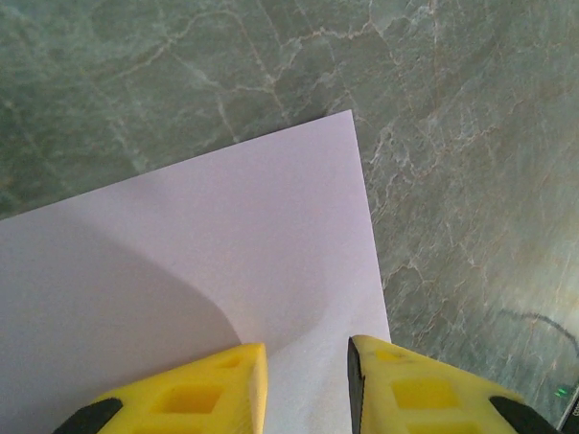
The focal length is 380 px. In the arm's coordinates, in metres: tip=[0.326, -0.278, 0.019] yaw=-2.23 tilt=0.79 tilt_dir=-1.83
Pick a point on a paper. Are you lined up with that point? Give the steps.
Paper: at (135, 278)
Going straight down, the gripper lands at: (285, 344)
Offset right in the picture ≈ -0.036 m
Offset up in the picture ≈ 0.027 m
Picture right, in the arm's axes = (cos(yaw), sin(yaw)) = (cos(-2.23), sin(-2.23)) = (-0.612, -0.790)
Picture up, in the arm's axes = (-sin(yaw), cos(yaw)) = (0.790, -0.612)
Move = offset right × picture right + offset up × picture up = -0.036 × (-0.612, -0.790) + 0.027 × (0.790, -0.612) = (0.043, 0.012) m
New position = tip + move = (0.326, -0.278) + (0.043, 0.012) = (0.369, -0.266) m
Distance to move = √(0.043² + 0.012²) = 0.045 m
Lined up (within 0.02 m)? 0.045 ≥ 0.02, so no
